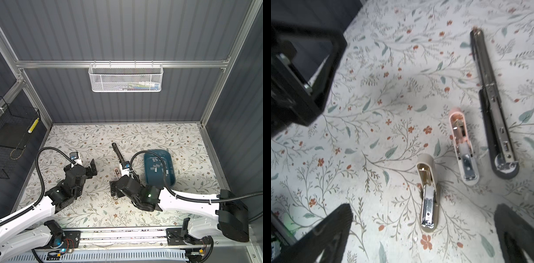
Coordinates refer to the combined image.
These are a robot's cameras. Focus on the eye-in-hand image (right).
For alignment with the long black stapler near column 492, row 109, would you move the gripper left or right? Right
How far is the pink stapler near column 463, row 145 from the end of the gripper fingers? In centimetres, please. 15 cm
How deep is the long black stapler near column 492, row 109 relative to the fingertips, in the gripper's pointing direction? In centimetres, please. 16 cm
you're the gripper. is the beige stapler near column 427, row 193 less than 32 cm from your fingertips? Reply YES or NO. YES
